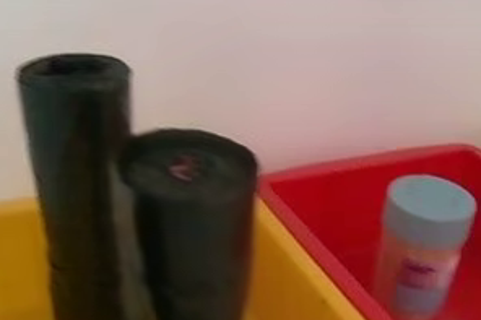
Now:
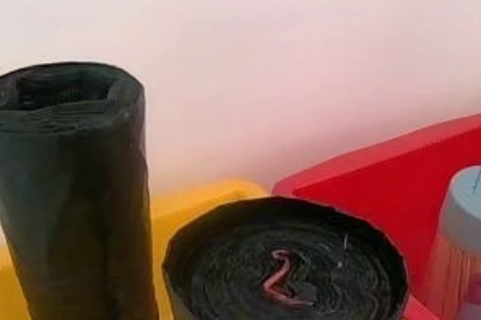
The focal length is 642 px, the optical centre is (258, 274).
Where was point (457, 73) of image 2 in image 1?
[434, 113]
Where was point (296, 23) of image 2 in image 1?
[287, 56]
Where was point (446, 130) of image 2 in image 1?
[412, 154]
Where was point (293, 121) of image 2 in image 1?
[284, 135]
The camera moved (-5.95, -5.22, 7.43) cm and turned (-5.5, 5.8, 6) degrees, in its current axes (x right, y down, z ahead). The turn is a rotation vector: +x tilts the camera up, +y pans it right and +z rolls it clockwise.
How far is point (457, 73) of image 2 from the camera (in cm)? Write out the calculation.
In image 1: (434, 113)
Lens distortion: small
With the camera's turn undone = (434, 113) rotated by (5.5, -5.8, -6) degrees = (349, 35)
Disparity in x = 349 - 457 = -108 px
Pixels from centre = 349 - 258 = 91 px
Depth = (focal length * move right - pixels from centre * move ahead) / disparity = (642 * (-5.95) - 91 * 7.43) / (-108) = (-3819.9 - 676.13) / (-108) = -4496.03 / (-108) = 41.6 cm
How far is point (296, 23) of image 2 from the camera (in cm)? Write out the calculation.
In image 1: (287, 56)
Lens distortion: small
With the camera's turn undone = (287, 56) rotated by (5.5, -5.8, -6) degrees = (195, -14)
Disparity in x = 195 - 296 = -101 px
Pixels from centre = 195 - 258 = -63 px
Depth = (focal length * move right - pixels from centre * move ahead) / disparity = (642 * (-5.95) - (-63) * 7.43) / (-101) = (-3819.9 - (-468.09)) / (-101) = -3351.81 / (-101) = 33.2 cm
